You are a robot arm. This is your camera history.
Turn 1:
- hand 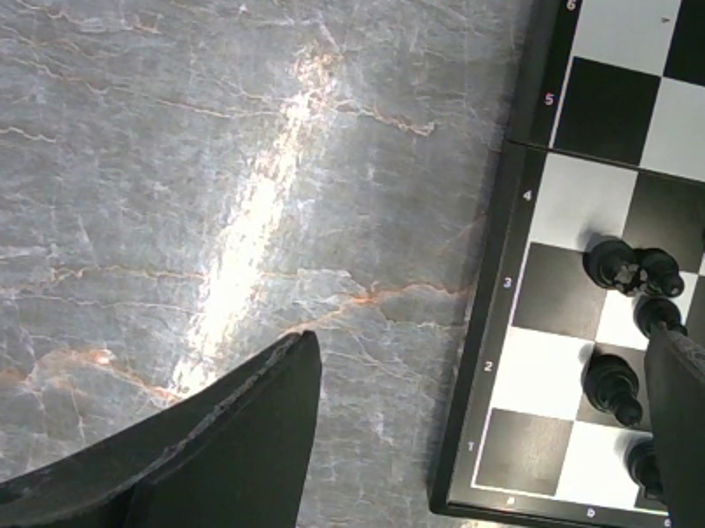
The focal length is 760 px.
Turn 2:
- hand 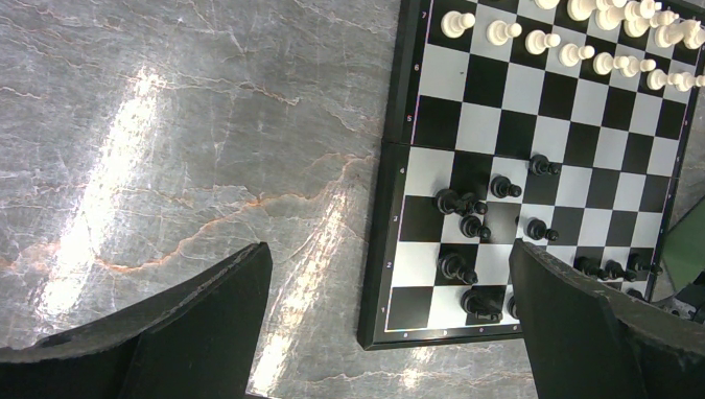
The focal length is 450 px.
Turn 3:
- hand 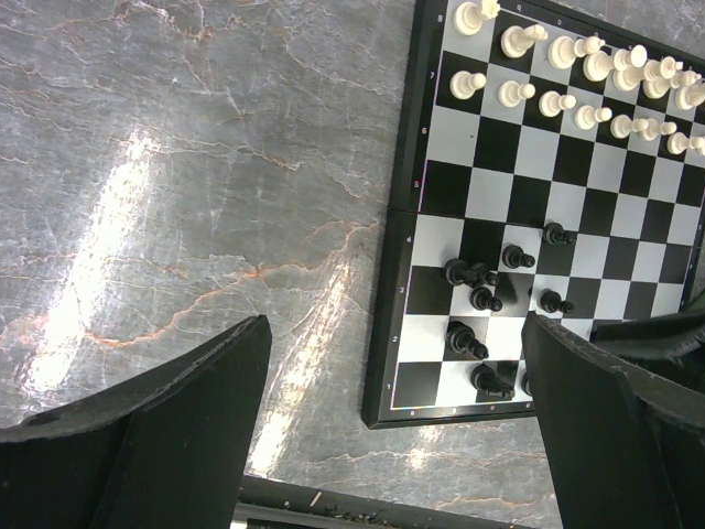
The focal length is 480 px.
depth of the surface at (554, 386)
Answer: roughly 11.5 centimetres
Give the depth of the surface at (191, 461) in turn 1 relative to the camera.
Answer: roughly 9.0 centimetres
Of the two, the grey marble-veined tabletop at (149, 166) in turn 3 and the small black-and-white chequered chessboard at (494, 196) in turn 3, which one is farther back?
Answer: the small black-and-white chequered chessboard
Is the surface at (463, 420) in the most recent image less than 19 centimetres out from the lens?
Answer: nope
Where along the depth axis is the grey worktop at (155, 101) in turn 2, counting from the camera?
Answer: roughly 25.6 centimetres
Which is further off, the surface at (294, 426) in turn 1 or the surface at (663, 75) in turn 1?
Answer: the surface at (663, 75) in turn 1
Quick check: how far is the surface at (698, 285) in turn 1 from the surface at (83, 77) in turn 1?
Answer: roughly 22.7 centimetres
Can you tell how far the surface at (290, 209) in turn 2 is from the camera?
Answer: roughly 29.0 centimetres
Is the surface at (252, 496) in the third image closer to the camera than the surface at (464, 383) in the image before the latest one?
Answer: yep
